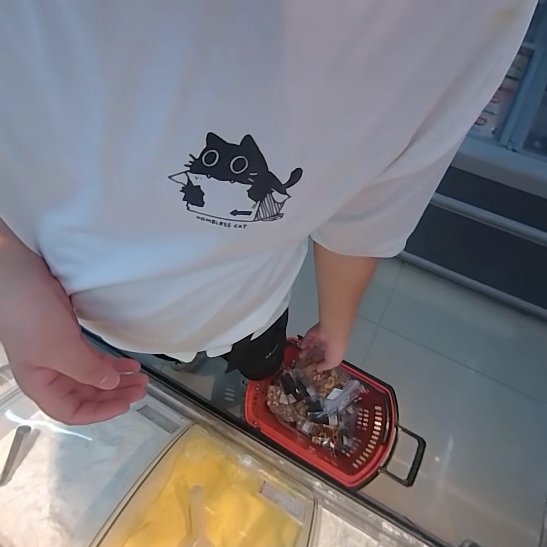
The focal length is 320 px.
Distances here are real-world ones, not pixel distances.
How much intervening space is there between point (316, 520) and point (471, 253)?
4.666 feet

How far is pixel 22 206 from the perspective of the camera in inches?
9.34

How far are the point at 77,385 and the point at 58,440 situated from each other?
0.45 metres

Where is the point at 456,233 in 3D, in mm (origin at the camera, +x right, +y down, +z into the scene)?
(932, -203, 1619)

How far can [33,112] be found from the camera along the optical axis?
167 mm

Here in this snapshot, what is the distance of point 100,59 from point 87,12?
17 millimetres

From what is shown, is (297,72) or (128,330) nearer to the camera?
(297,72)

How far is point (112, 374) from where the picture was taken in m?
0.29

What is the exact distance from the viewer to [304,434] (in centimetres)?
116.9

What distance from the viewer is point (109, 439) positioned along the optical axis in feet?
2.11

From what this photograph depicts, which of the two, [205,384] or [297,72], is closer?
[297,72]

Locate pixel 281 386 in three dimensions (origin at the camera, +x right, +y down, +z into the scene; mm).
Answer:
(30, 444, 1239)

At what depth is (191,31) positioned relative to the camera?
0.14 m

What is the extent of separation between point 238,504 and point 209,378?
0.72m

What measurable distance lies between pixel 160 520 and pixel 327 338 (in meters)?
0.53

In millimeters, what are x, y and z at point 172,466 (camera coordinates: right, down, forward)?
(-231, 441, 726)

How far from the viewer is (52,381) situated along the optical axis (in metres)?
0.27

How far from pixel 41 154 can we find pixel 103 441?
0.64 m

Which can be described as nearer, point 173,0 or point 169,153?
point 173,0

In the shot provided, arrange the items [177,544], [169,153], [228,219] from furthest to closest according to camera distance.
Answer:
[177,544] > [228,219] > [169,153]

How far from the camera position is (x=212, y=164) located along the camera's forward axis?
18.3 centimetres

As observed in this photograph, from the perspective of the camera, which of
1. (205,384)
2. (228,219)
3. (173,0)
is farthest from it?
(205,384)

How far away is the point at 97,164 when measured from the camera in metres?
0.19
